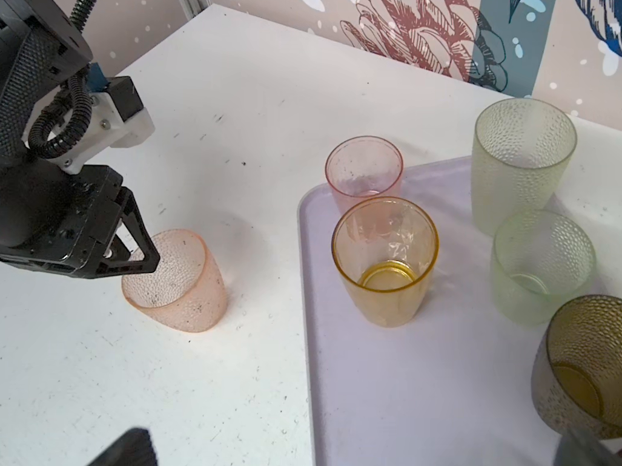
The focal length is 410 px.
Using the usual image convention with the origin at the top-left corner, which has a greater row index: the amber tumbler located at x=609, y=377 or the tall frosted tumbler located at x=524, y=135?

the amber tumbler

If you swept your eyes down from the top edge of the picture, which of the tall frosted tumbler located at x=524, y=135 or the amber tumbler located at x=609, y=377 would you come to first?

the tall frosted tumbler

